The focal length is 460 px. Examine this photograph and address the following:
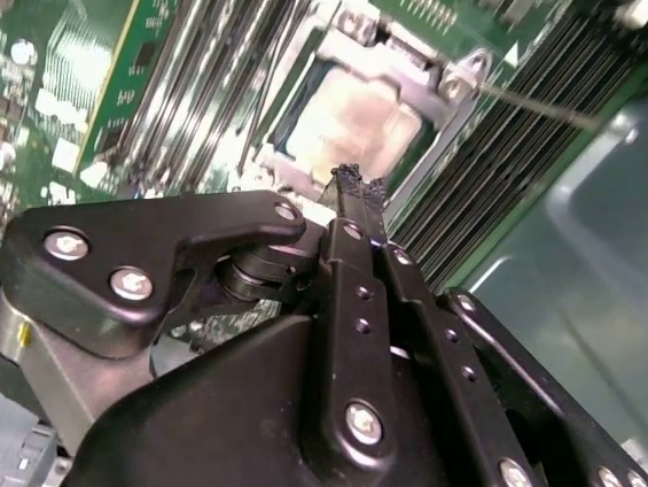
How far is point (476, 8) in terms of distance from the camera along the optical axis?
163 millimetres

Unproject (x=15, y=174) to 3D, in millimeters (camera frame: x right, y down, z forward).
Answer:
(-130, -29, 187)

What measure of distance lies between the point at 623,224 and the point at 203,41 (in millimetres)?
167

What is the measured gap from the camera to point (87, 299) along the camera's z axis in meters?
0.064

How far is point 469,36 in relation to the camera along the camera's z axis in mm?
168

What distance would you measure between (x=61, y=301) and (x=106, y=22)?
0.134m

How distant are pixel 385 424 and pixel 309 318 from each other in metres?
0.030

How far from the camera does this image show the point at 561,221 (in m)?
0.194

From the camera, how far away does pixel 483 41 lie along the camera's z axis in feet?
0.554

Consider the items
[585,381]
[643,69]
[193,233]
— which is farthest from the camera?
[643,69]

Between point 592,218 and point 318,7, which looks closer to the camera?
point 318,7

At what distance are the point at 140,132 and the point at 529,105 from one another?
0.507 feet

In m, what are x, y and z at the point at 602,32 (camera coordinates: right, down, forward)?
(0.102, -0.077, 0.166)

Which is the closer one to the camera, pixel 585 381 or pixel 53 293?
pixel 53 293

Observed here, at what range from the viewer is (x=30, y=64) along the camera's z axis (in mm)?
164

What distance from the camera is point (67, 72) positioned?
166mm

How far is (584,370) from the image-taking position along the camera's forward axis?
0.156 metres

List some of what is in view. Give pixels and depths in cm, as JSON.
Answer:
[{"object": "silver cpu cover", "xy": [377, 44], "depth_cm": 16.4}, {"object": "thin metal locking lever", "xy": [527, 100], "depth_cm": 18.0}]
